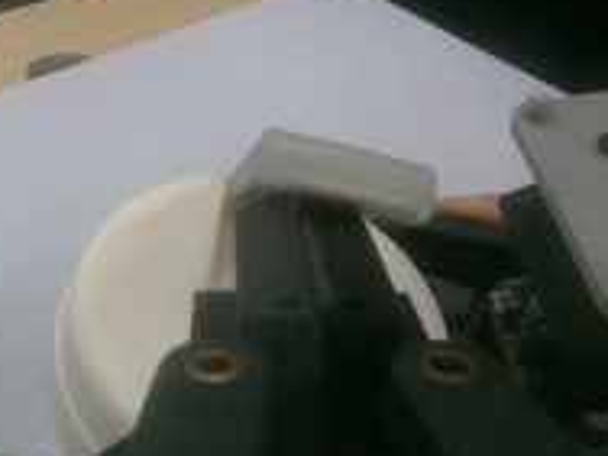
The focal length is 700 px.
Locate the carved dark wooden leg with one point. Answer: I can't spot any carved dark wooden leg.
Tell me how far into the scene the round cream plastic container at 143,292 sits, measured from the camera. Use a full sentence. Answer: The camera sees the round cream plastic container at 143,292 at a depth of 13.4 cm.
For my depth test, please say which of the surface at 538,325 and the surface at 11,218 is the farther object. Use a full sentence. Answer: Comparing the surface at 11,218 and the surface at 538,325, the more distant object is the surface at 11,218.
